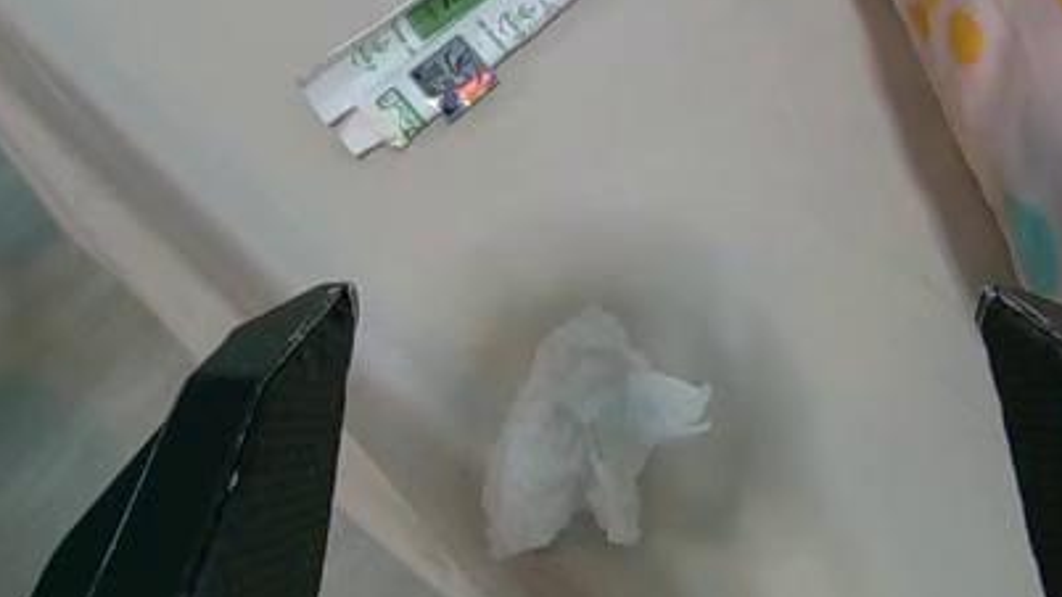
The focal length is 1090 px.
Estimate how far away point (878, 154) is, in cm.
36.7
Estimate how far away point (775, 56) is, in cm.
38.6
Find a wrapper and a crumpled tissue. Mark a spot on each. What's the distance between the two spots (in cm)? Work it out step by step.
Wrapper: pixel (479, 9), depth ≈ 39.9 cm
Crumpled tissue: pixel (590, 458), depth ≈ 31.8 cm
Difference in the image plane ≈ 15.0 cm
Depth difference = 39.9 - 31.8 = 8.1 cm
Straight-line distance = √(difference in the image plane² + depth difference²) = √(15.0² + 8.1²) = 17.0 cm
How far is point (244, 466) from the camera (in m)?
0.077
